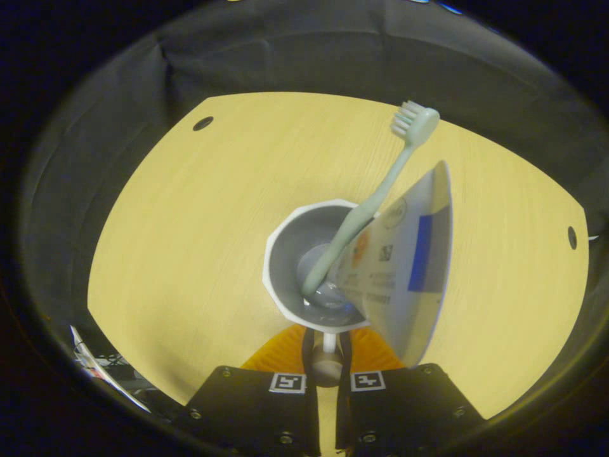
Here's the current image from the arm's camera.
The light wooden desktop seen at (184, 222) is at a depth of 27.7 centimeters.
Point (358, 111) appears at a camera distance of 30.1 centimeters.
By my estimate, point (248, 274) is 23.0 centimeters from the camera.
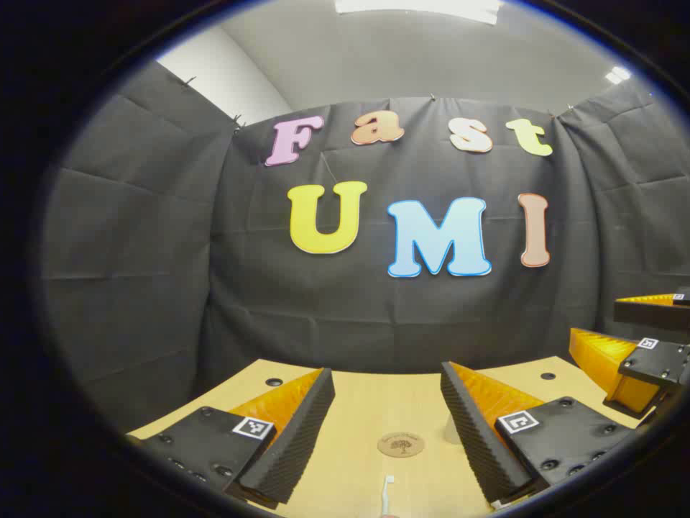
The light wood desktop seen at (368, 403) is at a depth of 54.6 centimeters.
Point (291, 98) appears at a camera distance of 214.8 centimeters.
By my estimate, point (557, 278) is 66.9 centimeters from the camera.
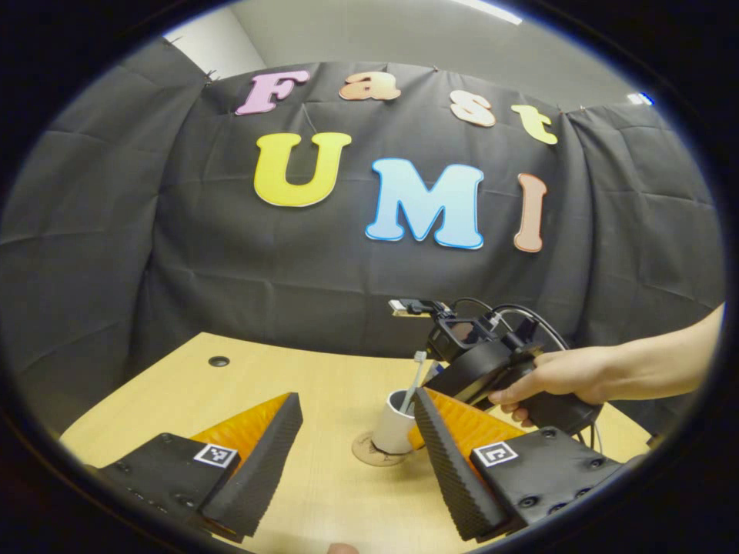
Point (222, 275) is at a depth of 78.6 centimeters.
The desk seen at (299, 384) appears at a camera distance of 52.5 centimeters.
By my estimate, the round cork coaster seen at (367, 455) is 31.3 centimeters from the camera.
